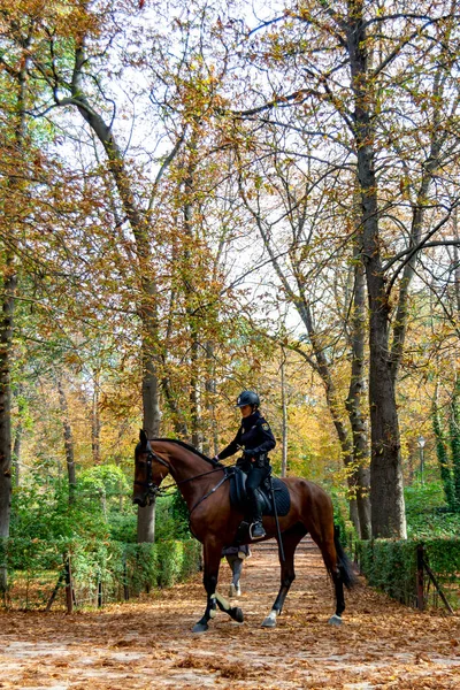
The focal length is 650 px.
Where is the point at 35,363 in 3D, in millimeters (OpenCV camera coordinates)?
(-6326, 616, 21172)

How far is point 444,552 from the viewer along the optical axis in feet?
33.6

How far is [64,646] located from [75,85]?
1361cm

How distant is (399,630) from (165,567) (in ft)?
30.6

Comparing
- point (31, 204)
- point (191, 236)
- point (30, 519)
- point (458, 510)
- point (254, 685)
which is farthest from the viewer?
point (458, 510)

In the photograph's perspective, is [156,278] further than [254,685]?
Yes

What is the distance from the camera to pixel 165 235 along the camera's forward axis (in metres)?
14.5

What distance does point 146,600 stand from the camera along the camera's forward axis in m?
14.0

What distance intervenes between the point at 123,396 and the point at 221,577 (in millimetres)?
6659

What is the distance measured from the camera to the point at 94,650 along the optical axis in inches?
269

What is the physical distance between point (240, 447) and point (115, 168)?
28.4 ft

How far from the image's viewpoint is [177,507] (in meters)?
22.5

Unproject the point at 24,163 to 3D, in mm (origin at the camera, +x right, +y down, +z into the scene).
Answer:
(-3257, -2874, 10352)

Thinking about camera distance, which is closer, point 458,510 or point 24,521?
point 24,521

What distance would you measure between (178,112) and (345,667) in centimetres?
877

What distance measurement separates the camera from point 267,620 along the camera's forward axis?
893 cm

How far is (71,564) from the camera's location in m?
11.2

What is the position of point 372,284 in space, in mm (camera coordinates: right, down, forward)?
(2912, -1238, 13375)

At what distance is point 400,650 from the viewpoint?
6.85 m

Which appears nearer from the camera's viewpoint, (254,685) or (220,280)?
(254,685)

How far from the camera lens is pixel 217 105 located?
36.1 feet

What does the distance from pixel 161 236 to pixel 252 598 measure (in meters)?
8.00

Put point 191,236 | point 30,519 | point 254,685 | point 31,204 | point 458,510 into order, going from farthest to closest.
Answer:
point 458,510, point 191,236, point 30,519, point 31,204, point 254,685
